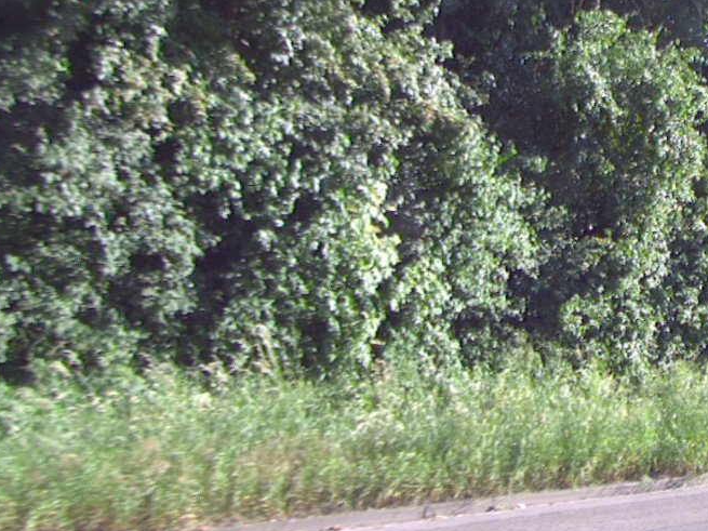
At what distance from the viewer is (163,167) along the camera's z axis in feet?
40.2

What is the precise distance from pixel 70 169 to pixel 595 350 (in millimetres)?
7620

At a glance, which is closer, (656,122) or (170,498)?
(170,498)

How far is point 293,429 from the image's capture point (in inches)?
395

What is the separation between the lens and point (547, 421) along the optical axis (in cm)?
1028

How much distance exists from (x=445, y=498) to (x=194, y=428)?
2.31 meters

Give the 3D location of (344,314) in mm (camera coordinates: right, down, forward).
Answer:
(-86, 553, 12714)

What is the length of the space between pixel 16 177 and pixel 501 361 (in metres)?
6.39

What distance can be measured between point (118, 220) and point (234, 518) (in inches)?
171

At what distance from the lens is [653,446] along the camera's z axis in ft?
36.7

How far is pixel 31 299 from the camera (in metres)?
11.3

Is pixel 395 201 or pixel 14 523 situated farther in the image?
pixel 395 201

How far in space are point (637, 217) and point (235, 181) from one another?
6.76 meters

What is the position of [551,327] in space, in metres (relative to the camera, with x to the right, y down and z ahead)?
(2.85, 0.85, 15.10)

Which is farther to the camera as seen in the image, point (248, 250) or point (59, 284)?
point (248, 250)

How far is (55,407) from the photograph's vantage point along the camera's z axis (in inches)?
384

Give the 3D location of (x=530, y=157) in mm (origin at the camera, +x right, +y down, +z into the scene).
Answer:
(2504, -1464, 15041)

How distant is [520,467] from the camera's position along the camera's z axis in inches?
393

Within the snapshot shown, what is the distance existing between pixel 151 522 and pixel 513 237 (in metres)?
7.54

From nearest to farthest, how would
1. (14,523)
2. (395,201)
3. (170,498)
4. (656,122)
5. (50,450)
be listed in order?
1. (14,523)
2. (170,498)
3. (50,450)
4. (395,201)
5. (656,122)

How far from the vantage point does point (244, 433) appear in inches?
354

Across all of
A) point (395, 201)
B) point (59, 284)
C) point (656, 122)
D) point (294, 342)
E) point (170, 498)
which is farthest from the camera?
point (656, 122)

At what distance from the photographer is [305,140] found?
13.1 metres
